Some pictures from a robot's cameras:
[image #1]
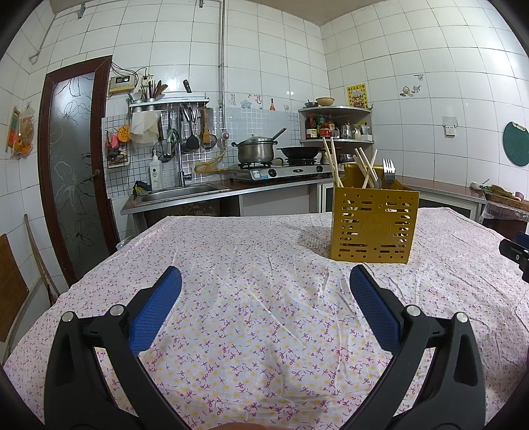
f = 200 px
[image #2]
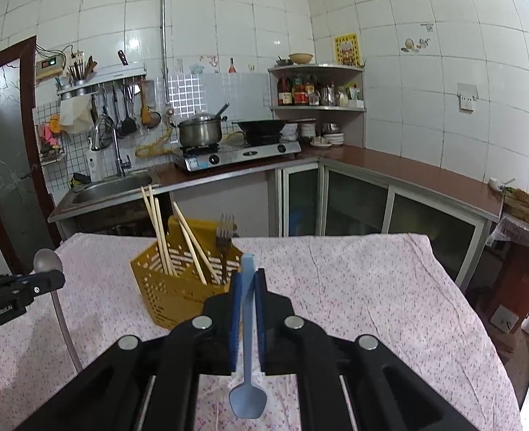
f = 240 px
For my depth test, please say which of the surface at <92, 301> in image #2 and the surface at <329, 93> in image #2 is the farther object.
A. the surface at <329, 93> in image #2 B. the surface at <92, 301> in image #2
A
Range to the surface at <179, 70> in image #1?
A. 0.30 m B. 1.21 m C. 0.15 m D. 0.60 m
B
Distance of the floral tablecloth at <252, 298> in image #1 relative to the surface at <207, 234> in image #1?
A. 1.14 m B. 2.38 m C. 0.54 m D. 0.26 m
D
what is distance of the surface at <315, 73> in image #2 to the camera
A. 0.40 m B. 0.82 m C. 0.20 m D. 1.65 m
D
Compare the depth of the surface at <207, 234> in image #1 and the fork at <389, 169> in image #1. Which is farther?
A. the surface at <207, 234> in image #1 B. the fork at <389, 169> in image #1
A
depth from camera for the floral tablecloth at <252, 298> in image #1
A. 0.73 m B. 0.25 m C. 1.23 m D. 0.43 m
B
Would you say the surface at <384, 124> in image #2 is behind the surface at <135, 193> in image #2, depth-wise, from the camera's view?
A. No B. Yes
B
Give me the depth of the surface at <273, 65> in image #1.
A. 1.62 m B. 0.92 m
A
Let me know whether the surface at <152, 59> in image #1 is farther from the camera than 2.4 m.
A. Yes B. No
B
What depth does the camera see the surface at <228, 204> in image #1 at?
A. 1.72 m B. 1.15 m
B
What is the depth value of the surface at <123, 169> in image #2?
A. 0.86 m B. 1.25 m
B
